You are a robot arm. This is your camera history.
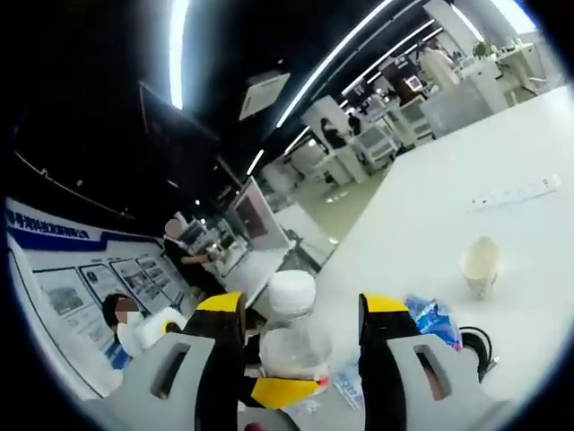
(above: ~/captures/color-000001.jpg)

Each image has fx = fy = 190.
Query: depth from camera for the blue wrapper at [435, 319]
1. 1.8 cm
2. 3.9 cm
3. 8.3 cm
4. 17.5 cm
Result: 4. 17.5 cm
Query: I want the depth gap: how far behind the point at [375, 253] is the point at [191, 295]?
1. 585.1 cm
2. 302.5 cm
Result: 2. 302.5 cm
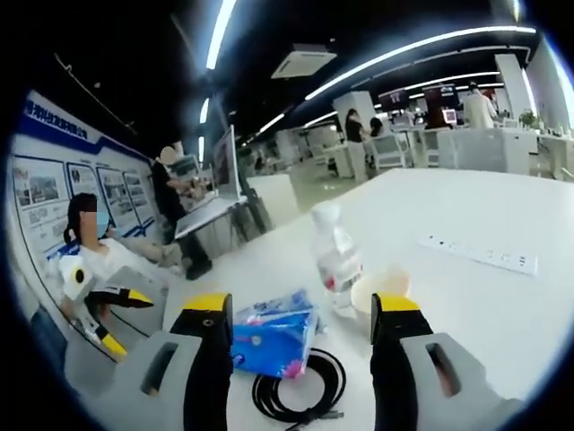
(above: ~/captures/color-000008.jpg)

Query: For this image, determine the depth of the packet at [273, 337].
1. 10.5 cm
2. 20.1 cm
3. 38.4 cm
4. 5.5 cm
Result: 2. 20.1 cm
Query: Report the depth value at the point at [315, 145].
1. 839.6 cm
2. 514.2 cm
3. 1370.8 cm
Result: 2. 514.2 cm
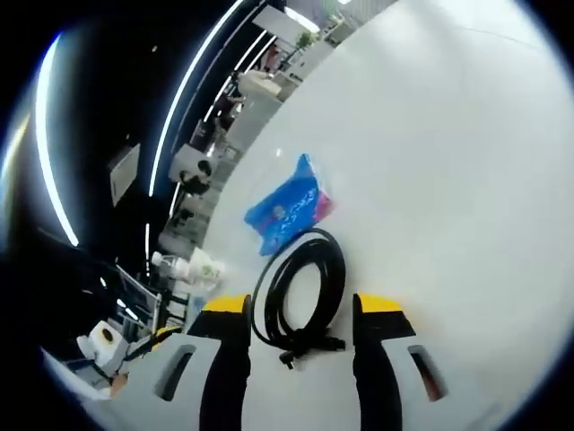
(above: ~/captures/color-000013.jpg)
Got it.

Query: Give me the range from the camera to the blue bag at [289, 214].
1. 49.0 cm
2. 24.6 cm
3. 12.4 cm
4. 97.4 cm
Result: 2. 24.6 cm
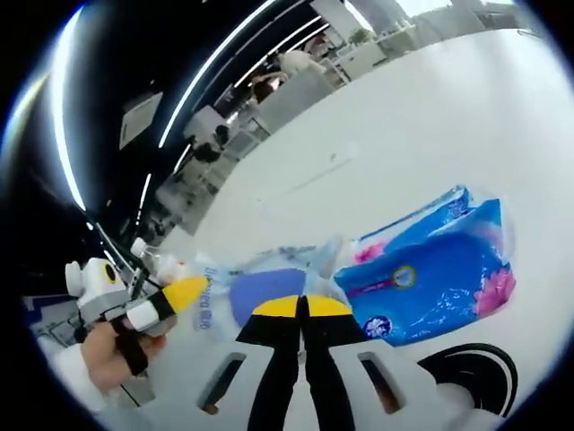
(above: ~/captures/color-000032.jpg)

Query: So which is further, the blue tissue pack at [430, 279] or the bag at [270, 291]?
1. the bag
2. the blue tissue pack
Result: 1. the bag
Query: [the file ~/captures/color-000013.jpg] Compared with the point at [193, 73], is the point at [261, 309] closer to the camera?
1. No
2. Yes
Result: 2. Yes
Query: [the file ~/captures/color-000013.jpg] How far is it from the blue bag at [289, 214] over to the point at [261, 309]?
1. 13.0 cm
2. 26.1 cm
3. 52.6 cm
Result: 1. 13.0 cm
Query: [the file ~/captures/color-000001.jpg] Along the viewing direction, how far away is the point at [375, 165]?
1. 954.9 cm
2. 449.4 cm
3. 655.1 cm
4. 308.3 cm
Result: 4. 308.3 cm
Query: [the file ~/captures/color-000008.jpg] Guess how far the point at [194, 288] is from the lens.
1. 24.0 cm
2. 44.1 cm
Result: 2. 44.1 cm
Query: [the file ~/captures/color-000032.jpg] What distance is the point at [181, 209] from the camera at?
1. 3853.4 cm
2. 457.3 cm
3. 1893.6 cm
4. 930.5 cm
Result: 2. 457.3 cm
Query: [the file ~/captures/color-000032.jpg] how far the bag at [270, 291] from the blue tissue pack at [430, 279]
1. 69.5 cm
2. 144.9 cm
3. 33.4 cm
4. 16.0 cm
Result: 4. 16.0 cm
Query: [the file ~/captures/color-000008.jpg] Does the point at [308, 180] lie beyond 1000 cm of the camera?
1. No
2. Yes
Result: 1. No
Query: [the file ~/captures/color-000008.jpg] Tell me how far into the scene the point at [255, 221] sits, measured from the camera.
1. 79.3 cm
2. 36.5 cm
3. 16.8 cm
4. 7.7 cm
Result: 1. 79.3 cm
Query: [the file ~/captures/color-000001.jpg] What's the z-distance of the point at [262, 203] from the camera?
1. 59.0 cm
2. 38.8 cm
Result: 1. 59.0 cm
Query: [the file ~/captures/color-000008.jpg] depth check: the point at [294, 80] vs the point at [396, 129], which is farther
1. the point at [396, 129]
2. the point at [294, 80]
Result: 2. the point at [294, 80]
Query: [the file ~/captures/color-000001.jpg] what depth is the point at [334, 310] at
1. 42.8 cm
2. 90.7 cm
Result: 1. 42.8 cm
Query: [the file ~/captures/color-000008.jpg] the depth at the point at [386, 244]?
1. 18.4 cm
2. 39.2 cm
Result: 2. 39.2 cm
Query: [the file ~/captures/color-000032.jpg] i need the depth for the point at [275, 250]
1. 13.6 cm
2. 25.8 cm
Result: 2. 25.8 cm
